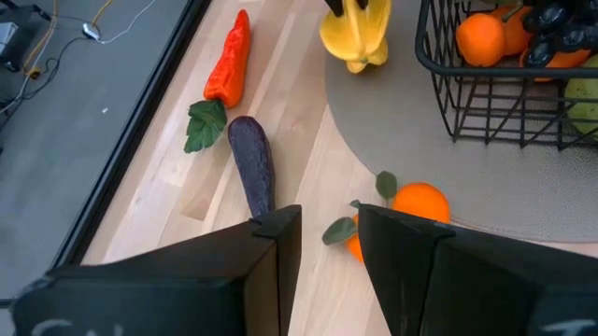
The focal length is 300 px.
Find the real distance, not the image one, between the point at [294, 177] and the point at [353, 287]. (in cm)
approx 12.0 centimetres

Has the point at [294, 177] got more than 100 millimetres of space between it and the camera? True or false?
True.

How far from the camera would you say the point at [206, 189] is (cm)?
About 34.0 centimetres from the camera.

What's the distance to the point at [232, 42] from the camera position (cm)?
38.3 centimetres or so.

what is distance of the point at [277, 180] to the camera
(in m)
That's 0.316 metres.

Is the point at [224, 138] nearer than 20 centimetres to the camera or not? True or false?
False.

